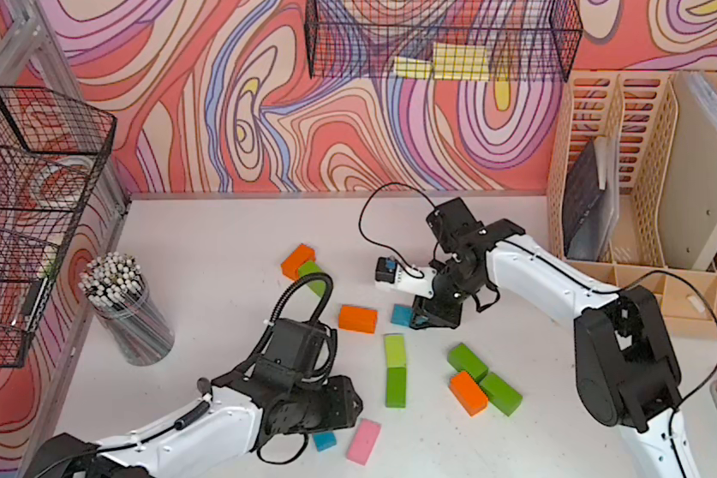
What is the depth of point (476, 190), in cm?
127.5
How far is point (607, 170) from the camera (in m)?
1.002
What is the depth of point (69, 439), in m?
0.482
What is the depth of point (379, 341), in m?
1.026
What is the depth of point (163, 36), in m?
1.012
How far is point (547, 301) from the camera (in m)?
0.713
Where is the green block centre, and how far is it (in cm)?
(395, 380), 97.3 cm
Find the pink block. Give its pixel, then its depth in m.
(365, 434), 0.921 m
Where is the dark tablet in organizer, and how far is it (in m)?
(590, 219), 1.063 m
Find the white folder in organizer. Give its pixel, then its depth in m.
(713, 188), 0.883 m
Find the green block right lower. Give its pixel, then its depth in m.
(504, 397), 0.940 m
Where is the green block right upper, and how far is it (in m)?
(462, 357), 0.988 m
